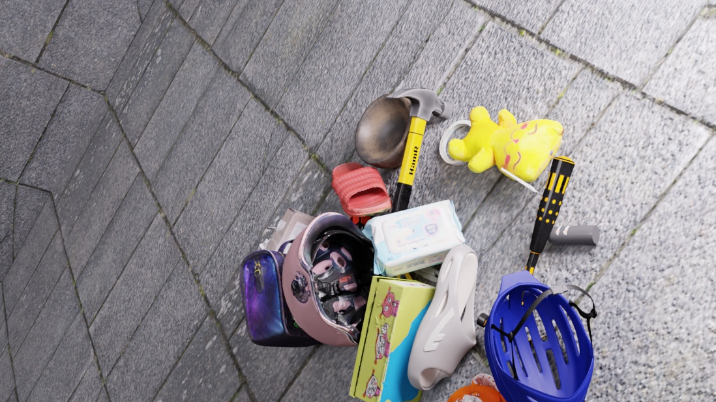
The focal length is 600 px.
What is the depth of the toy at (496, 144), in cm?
107.1
